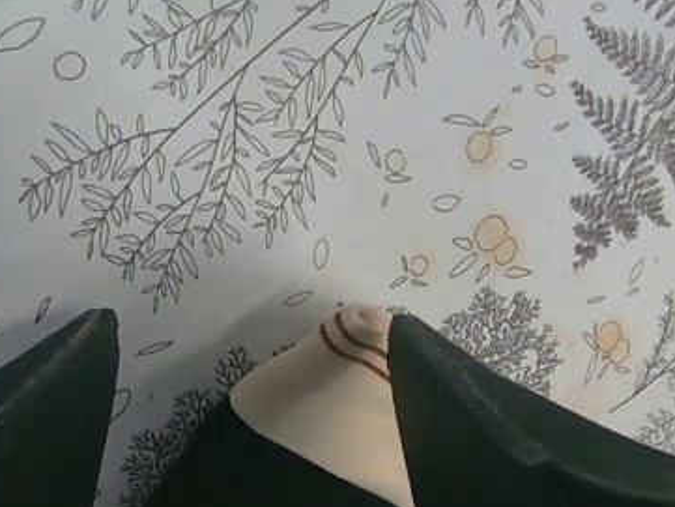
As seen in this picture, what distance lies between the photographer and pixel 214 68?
0.159 metres

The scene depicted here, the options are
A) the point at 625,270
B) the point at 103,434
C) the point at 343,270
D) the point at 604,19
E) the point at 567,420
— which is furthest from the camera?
the point at 625,270

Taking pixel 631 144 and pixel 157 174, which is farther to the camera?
pixel 631 144

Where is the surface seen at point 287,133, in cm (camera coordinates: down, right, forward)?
(-2.8, -1.2, 17.0)

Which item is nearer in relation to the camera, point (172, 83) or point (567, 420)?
point (567, 420)

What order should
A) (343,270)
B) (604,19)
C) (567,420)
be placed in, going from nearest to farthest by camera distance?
(567,420) < (343,270) < (604,19)

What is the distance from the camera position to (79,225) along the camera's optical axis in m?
0.150

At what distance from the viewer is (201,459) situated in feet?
0.554

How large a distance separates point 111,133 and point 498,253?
4.36 inches

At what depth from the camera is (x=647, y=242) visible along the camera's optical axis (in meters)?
0.237

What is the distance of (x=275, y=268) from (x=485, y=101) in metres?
0.072

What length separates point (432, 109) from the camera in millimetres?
189

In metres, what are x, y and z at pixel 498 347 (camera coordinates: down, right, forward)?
(0.026, 0.045, 0.213)

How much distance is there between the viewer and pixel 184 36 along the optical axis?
0.154 meters

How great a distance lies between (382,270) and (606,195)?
79 millimetres

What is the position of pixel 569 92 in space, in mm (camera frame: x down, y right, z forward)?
(-45, 64, 211)

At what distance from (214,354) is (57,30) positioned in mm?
79

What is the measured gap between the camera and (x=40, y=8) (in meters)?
0.139

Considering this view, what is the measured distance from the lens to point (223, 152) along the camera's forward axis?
0.535ft

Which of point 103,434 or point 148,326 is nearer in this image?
point 103,434

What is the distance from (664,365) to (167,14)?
0.193 meters

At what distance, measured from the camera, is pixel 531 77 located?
204 millimetres

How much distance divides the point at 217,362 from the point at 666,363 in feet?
0.515
